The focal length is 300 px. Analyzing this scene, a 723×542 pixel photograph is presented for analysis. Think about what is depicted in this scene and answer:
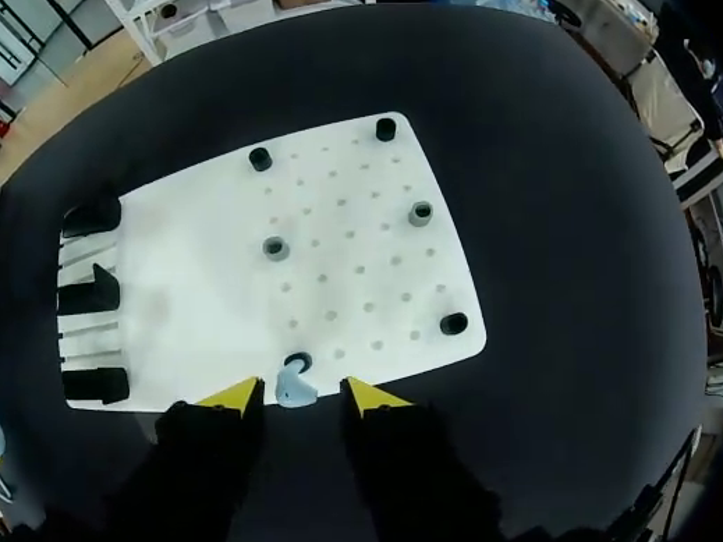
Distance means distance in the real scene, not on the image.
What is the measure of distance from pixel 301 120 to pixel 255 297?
127 millimetres

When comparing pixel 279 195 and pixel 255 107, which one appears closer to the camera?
pixel 279 195

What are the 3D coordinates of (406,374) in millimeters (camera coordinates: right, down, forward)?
(24, 53, 146)

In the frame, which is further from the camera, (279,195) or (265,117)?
(265,117)

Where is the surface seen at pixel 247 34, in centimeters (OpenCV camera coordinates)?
(-10.6, -25.1, 21.7)

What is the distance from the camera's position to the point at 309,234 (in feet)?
0.523

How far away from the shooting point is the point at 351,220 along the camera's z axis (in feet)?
0.530

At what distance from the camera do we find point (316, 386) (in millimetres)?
142

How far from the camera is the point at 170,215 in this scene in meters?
0.160

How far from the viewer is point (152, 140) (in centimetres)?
18.3

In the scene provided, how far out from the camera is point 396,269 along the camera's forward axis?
0.512 feet

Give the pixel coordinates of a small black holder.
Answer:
[305, 357]

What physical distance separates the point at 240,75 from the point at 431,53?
0.172 m

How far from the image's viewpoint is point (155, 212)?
0.161m

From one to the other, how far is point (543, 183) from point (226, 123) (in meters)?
0.241

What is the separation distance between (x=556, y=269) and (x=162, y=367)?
0.847 ft

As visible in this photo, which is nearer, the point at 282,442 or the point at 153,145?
the point at 282,442

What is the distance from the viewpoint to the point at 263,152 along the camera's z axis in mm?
160
